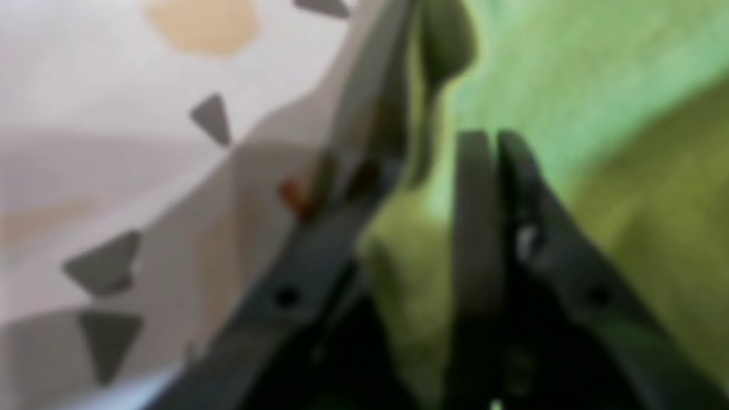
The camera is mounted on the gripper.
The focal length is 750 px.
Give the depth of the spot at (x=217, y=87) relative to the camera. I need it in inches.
Roughly 3.8 in from the viewpoint.
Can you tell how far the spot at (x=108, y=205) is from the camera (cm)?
9.2 cm.
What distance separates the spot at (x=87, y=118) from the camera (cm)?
Roughly 8.9 cm from the viewpoint.
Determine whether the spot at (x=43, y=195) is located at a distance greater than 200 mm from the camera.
no
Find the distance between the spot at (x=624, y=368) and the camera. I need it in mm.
It's roughly 71 mm from the lens.
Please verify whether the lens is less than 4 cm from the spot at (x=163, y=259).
no
